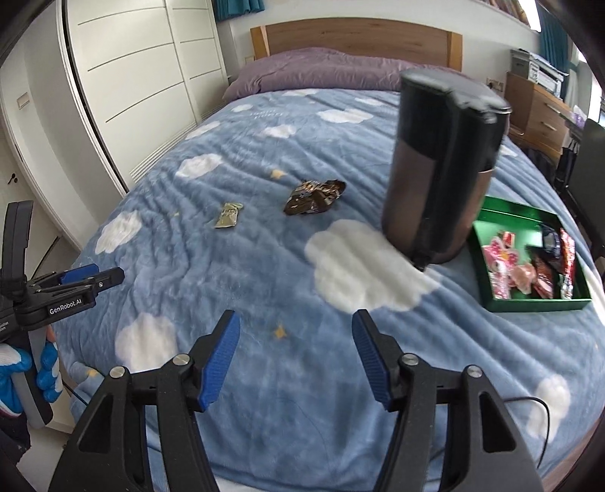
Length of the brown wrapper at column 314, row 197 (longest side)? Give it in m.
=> 0.083 m
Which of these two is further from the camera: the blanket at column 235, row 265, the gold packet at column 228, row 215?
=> the gold packet
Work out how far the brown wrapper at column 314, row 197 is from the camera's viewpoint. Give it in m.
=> 0.344 m
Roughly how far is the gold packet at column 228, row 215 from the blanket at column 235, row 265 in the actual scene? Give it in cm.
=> 10.0 cm
